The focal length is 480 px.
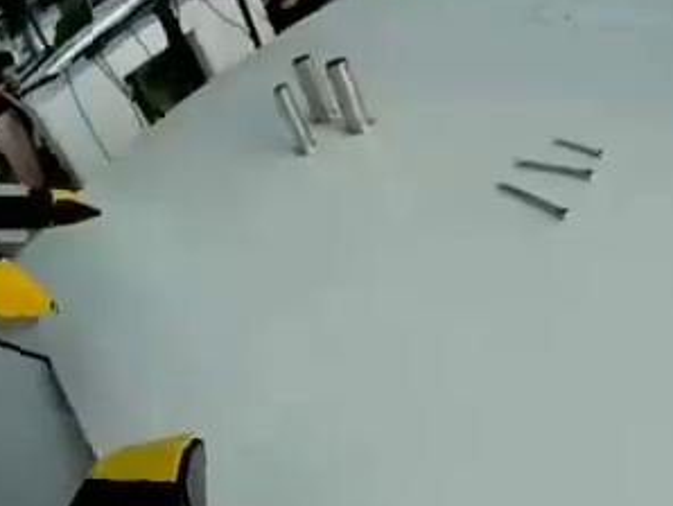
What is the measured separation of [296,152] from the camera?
410 mm

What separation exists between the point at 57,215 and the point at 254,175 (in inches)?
6.96

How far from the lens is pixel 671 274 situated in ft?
0.620

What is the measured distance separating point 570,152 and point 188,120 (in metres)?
0.483

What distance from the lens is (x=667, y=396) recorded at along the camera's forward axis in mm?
153

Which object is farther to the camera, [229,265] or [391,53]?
[391,53]

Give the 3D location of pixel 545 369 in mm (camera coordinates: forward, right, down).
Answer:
(188, 88, 52)

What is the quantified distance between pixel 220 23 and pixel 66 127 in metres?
0.863

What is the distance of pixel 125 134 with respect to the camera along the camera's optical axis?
1.991 meters

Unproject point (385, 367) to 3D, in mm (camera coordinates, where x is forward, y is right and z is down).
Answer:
(224, 22, 55)

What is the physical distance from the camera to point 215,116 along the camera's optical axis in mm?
563

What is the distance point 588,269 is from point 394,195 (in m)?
0.141

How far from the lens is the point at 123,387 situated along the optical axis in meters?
0.287

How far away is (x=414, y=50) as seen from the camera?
488 millimetres

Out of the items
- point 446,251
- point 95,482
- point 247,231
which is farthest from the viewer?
point 247,231

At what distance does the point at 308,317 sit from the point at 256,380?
1.82 inches

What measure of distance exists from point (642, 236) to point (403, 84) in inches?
11.35

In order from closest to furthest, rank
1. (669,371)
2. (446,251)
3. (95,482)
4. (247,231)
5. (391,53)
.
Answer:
1. (95,482)
2. (669,371)
3. (446,251)
4. (247,231)
5. (391,53)

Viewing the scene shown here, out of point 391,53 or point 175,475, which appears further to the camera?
point 391,53

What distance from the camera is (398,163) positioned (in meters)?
0.339

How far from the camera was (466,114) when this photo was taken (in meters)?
0.357

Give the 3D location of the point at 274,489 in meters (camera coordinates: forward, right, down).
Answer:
(0.200, -0.033, 0.107)

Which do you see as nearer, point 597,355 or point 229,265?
point 597,355
